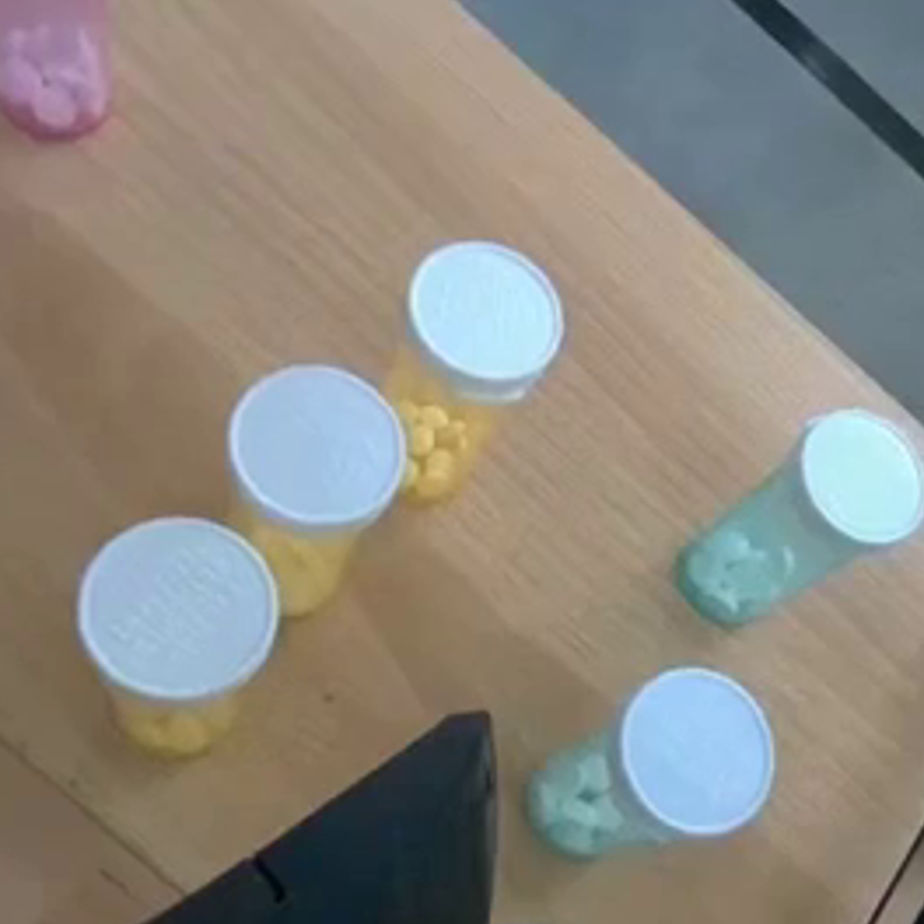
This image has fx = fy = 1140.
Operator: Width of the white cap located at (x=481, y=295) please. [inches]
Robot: 1.0 inches
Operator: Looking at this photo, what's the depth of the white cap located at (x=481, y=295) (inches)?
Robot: 7.3 inches
